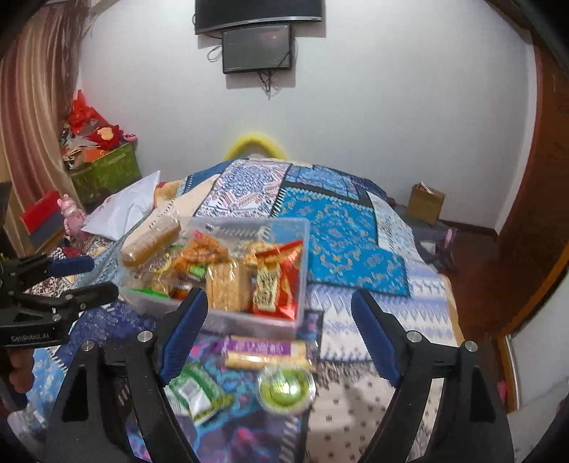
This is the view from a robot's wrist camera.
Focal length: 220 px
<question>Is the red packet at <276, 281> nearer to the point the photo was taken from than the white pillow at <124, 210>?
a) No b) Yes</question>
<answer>b</answer>
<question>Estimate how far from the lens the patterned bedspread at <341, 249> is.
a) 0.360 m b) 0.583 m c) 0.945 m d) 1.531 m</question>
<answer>a</answer>
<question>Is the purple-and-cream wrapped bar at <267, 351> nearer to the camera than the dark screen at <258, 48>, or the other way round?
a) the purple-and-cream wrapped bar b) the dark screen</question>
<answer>a</answer>
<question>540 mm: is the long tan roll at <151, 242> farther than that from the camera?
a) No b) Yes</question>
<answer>a</answer>
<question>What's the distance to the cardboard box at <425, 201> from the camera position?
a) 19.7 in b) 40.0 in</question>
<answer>b</answer>
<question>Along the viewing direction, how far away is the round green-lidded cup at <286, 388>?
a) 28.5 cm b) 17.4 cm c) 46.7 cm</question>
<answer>b</answer>
